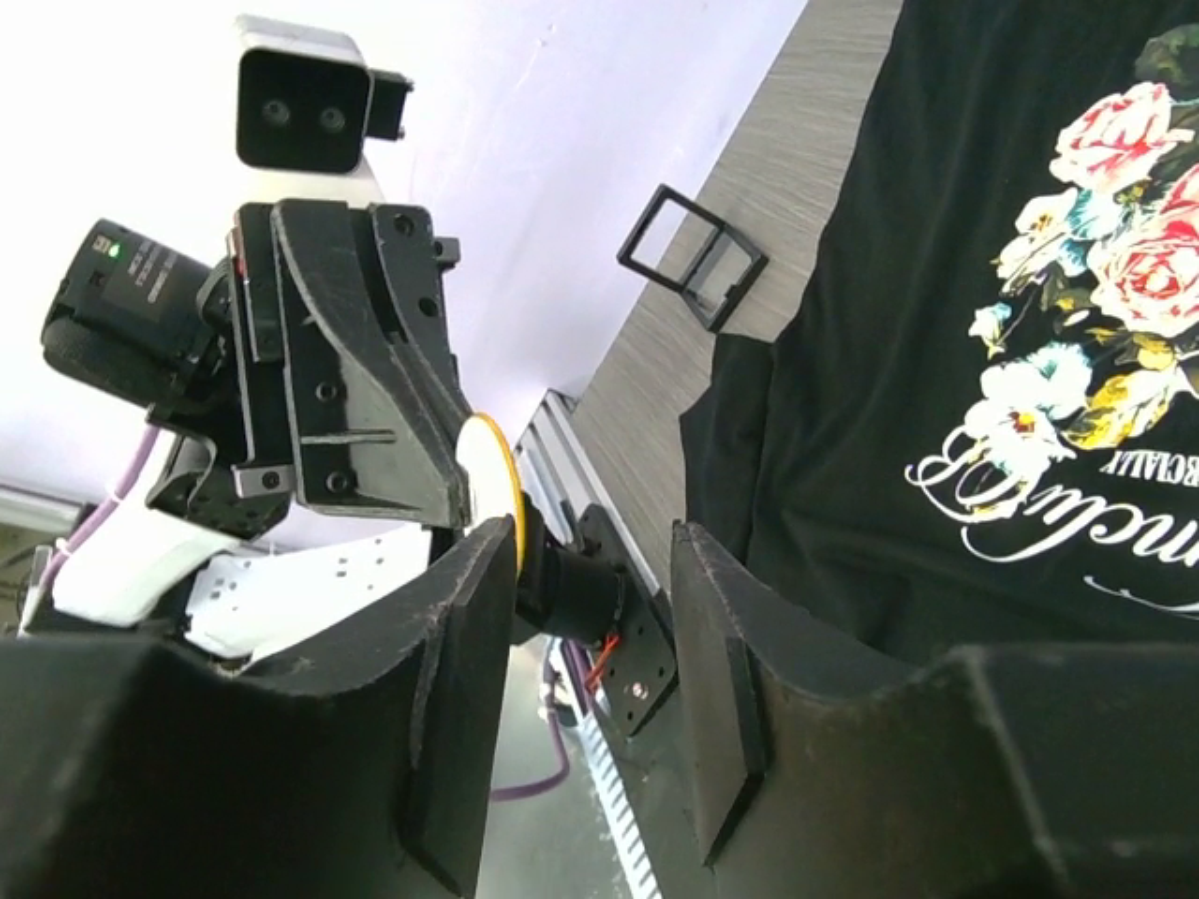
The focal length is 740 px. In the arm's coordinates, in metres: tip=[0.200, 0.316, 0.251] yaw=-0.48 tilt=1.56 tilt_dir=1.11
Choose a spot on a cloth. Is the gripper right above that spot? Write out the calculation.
Cloth: pixel (956, 459)
Going straight down, the gripper lands at: (1138, 742)
Offset right in the picture ≈ -0.023 m
Offset up in the picture ≈ 0.137 m
Picture right, in the arm's axes = (cos(yaw), sin(yaw)) = (cos(-0.48), sin(-0.48)) = (0.887, -0.462)
Picture up, in the arm's axes = (-sin(yaw), cos(yaw)) = (0.462, 0.887)
Move = offset right × picture right + offset up × picture up = -0.023 × (0.887, -0.462) + 0.137 × (0.462, 0.887) = (0.043, 0.132) m
New position = tip + move = (0.200, 0.316) + (0.043, 0.132) = (0.243, 0.448) m
Distance to move = √(0.043² + 0.132²) = 0.139 m
Lined up (within 0.02 m)? 0.139 ≥ 0.02, so no
